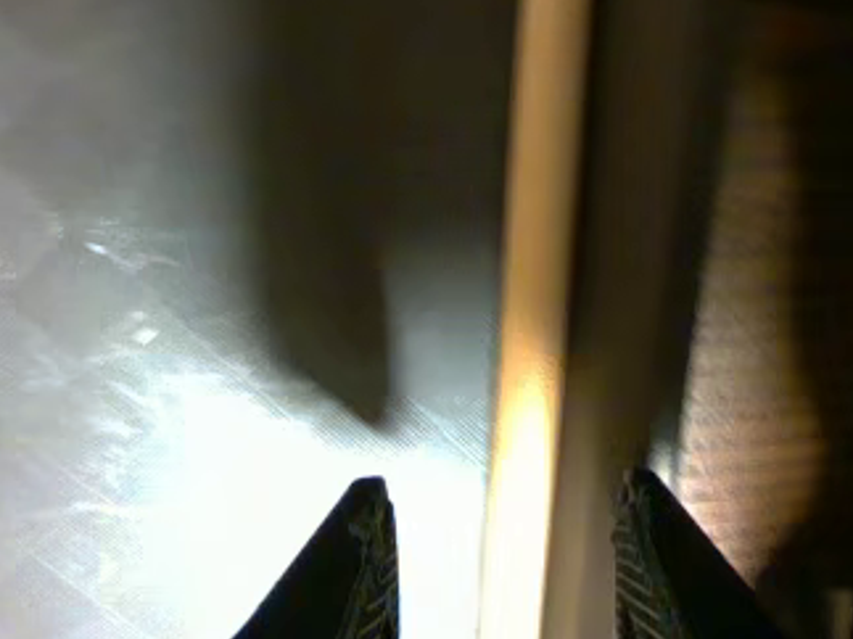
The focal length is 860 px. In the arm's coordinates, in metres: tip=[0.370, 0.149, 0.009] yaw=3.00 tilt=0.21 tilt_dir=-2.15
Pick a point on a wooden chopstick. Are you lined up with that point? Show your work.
Wooden chopstick: at (537, 159)
Spot straight below the gripper: (503, 469)
Offset right in the picture ~ 0.004 m
Offset up in the picture ~ 0.040 m
Picture right, in the arm's axes = (cos(yaw), sin(yaw)) = (cos(3.00), sin(3.00)) = (-0.990, 0.141)
Picture up, in the arm's axes = (-sin(yaw), cos(yaw)) = (-0.141, -0.990)
Move = offset right * picture right + offset up * picture up = 0.004 * (-0.990, 0.141) + 0.040 * (-0.141, -0.990) = (-0.010, -0.039) m
Target = tip + move = (0.370, 0.149) + (-0.010, -0.039) = (0.360, 0.110) m
Distance to move = sqrt((-0.010)**2 + (-0.039)**2) = 0.040 m
Lined up (within 0.02 m)? 0.040 >= 0.02, so no
